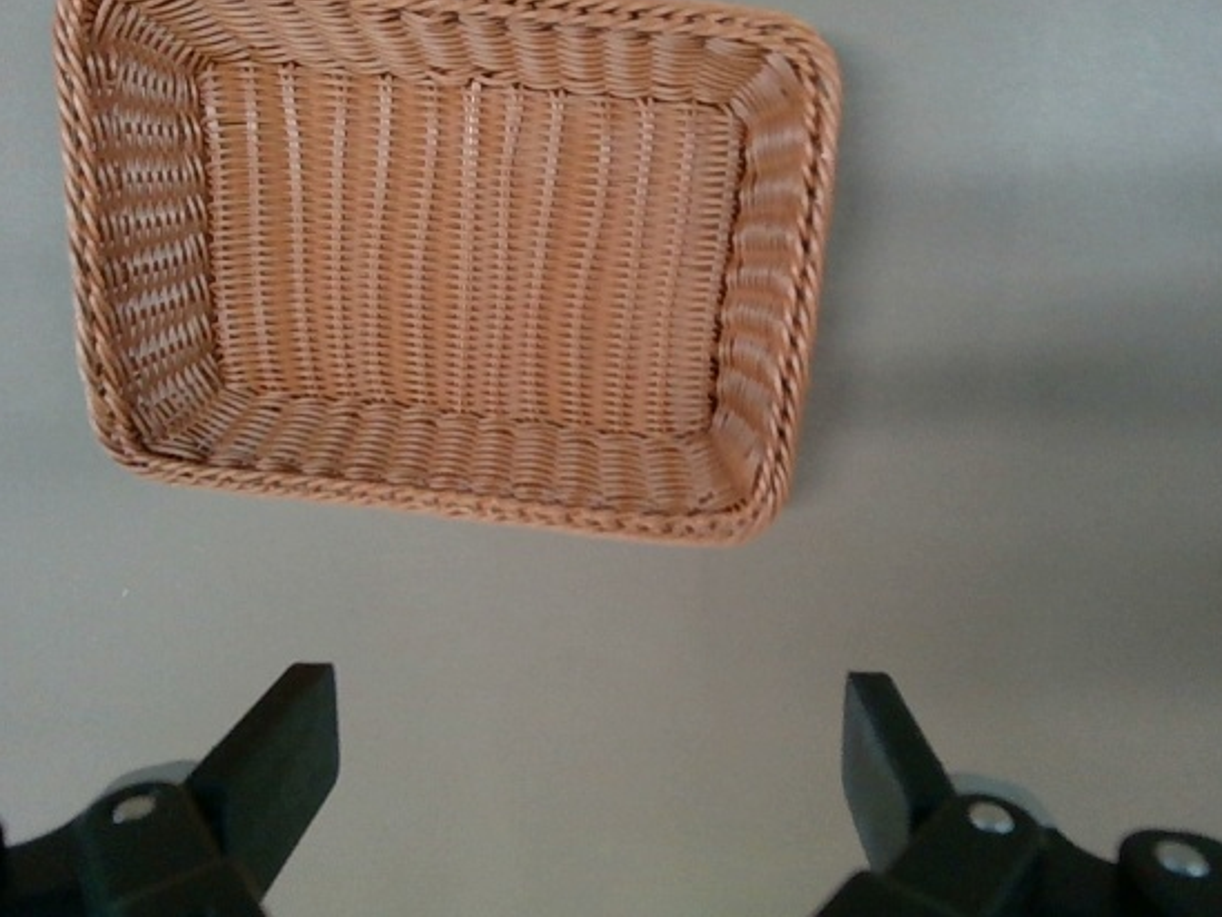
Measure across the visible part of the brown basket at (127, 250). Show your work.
True size ~ 34.9 cm
Opposite edges: (68, 207), (820, 287)
Apparent size = sqrt((820 - 68)**2 + (287 - 207)**2) = 756 px
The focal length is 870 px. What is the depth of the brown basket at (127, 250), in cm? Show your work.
Depth = focal length * true size / apparent size = 870 * 34.9 / 756 = 40.2 cm
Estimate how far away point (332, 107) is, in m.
0.432
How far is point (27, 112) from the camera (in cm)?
44.1
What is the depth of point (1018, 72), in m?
0.418
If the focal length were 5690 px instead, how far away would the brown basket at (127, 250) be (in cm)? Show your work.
Depth = focal length * true size / apparent size = 5690 * 34.9 / 756 = 262.7 cm
